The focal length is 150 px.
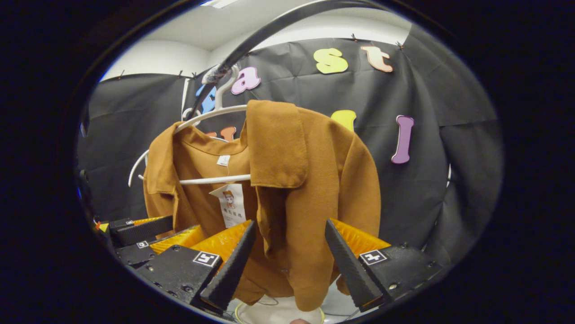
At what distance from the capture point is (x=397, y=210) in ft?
2.261

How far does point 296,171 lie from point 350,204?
0.305 feet

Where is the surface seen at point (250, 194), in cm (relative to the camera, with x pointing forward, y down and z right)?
(18.0, 4.2, -4.9)

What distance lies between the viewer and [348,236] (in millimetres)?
99

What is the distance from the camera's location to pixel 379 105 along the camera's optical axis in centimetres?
61.8

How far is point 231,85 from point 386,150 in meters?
0.780

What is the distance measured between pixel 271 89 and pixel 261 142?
2.478 ft

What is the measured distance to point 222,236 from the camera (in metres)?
0.099

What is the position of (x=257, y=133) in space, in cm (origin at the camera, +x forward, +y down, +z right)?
(14.1, -3.6, -3.2)

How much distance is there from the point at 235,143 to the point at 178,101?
4.062 ft

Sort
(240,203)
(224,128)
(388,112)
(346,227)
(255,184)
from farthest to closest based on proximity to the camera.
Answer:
(224,128)
(388,112)
(240,203)
(255,184)
(346,227)

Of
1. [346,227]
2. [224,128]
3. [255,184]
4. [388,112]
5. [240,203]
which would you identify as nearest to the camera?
[346,227]

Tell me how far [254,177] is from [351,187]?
0.120 metres

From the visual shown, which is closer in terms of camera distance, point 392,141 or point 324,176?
point 324,176

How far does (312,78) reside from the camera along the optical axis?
2.206ft

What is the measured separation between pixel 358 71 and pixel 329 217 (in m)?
0.913

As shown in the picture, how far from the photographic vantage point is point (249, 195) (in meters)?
0.180

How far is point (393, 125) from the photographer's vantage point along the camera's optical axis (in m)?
0.613

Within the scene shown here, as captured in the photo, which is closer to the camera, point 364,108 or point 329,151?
point 329,151

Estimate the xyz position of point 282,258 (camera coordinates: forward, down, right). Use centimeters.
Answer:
(19.8, 18.0, -1.0)

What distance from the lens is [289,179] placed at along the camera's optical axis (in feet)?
0.472

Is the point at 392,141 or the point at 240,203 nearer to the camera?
the point at 240,203

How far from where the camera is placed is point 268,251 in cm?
18.5
